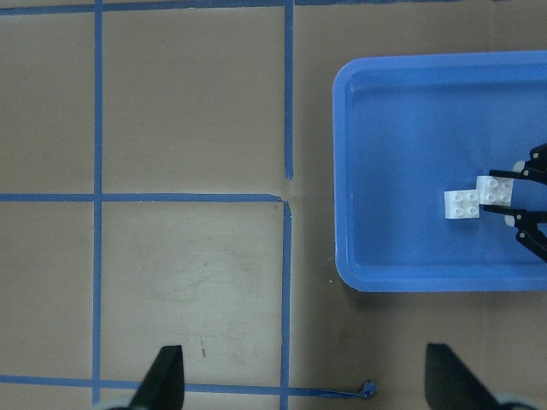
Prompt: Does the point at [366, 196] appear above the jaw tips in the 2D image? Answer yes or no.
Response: Yes.

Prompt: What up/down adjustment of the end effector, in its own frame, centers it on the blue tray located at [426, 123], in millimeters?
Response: 121 millimeters up.

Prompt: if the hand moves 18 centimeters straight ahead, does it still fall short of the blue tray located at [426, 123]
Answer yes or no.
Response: Yes.

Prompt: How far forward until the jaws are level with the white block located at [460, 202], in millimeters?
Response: 303 millimeters.

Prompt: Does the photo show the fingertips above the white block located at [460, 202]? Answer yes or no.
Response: No.

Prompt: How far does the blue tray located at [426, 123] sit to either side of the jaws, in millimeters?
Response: 165 millimeters right.

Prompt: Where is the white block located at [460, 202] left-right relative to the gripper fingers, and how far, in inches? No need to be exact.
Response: 8 inches right.

